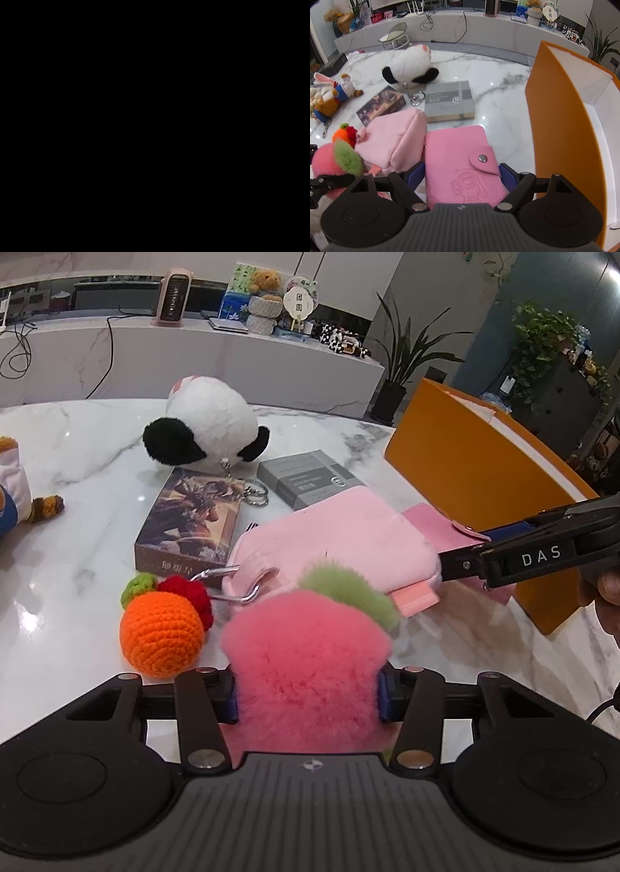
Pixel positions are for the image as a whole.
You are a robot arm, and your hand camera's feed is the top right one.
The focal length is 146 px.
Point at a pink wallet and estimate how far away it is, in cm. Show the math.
Position in the image: (457, 155)
Edges: (425, 168), (498, 165)
Size in pixels = sqrt((498 - 425)**2 + (168 - 165)**2) = 73 px
Real size ~ 7.0 cm
Distance from the camera = focal length * real size / size in pixels = 146 * 7.0 / 73 = 14.0 cm
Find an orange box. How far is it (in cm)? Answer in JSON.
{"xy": [559, 120], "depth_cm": 13.8}
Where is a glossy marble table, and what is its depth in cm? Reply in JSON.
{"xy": [503, 116], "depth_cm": 23.8}
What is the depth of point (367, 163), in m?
0.146
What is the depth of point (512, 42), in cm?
108.0
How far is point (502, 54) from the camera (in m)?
1.118
